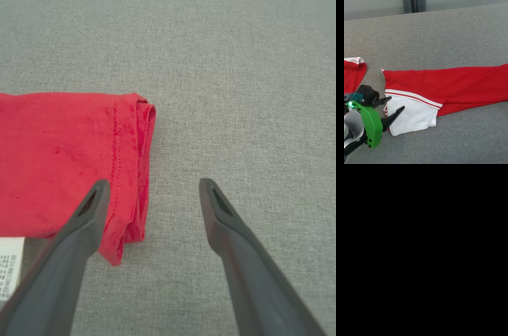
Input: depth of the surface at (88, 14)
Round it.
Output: About 25 centimeters
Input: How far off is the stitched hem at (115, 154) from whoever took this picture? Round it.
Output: About 15 centimeters
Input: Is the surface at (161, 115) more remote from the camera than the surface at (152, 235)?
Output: Yes
